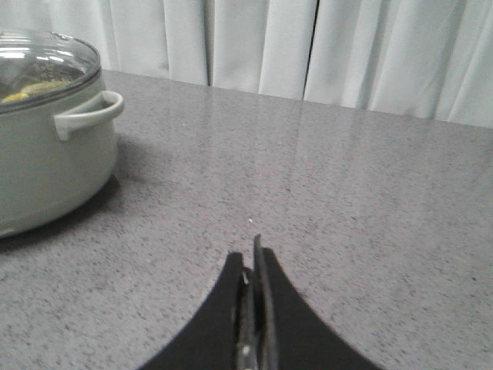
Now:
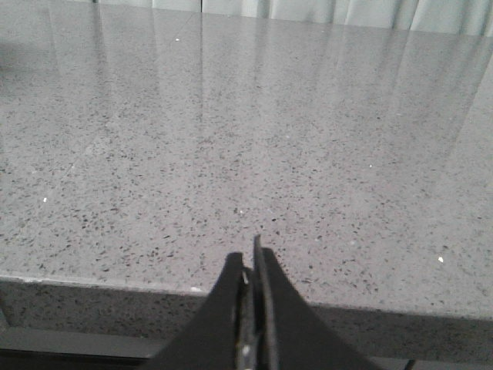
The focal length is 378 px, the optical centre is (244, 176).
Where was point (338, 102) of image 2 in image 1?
[434, 249]
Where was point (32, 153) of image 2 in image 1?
[161, 295]
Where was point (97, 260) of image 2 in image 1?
out of view
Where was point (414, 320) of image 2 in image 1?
out of view
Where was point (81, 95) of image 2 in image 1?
[198, 220]
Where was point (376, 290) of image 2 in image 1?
out of view
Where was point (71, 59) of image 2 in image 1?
[190, 169]
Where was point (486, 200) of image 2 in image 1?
out of view
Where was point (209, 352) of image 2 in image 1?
on the gripper
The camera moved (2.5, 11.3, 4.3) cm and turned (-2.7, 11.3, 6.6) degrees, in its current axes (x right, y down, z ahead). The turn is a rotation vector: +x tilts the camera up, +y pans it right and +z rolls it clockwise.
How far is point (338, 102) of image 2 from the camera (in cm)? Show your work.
Same point in image 1: (434, 249)
Lens distortion: small
Without the rotation = (434, 249) rotated by (2.7, -11.3, -6.6) degrees = (353, 210)
Shift in y = 210 - 102 = 108 px
Pixels from centre = 210 - 176 = 34 px
Depth = (focal length * move down - pixels from centre * move ahead) / shift = (378 * 11.3 - 34 * 4.3) / 108 = (4271.4 - 146.2) / 108 = 4125.2 / 108 = 38.2 cm
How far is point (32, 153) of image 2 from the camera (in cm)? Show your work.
Same point in image 1: (161, 295)
Lens distortion: small
Without the rotation = (161, 295) rotated by (2.7, -11.3, -6.6) degrees = (95, 296)
Shift in y = 296 - 153 = 143 px
Pixels from centre = 296 - 176 = 120 px
Depth = (focal length * move down - pixels from centre * move ahead) / shift = (378 * 11.3 - 120 * 4.3) / 143 = (4271.4 - 516) / 143 = 3755.4 / 143 = 26.3 cm
